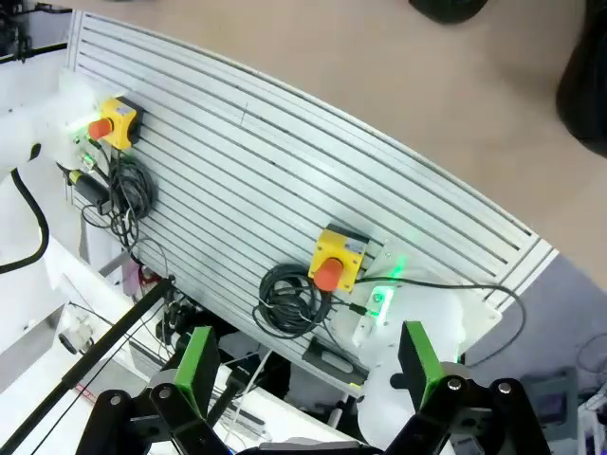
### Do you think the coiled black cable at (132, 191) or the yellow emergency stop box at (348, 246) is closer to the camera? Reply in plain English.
Comparing the coiled black cable at (132, 191) and the yellow emergency stop box at (348, 246), the smaller distance from the camera belongs to the yellow emergency stop box.

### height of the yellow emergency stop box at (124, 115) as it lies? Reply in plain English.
In this pose, the height of the yellow emergency stop box at (124, 115) is 5.3 cm.

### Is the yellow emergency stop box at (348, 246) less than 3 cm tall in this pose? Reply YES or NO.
NO.

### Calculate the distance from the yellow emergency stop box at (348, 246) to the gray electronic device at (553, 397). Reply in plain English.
Taking depth into account, the yellow emergency stop box at (348, 246) and the gray electronic device at (553, 397) are 177.7 cm apart.

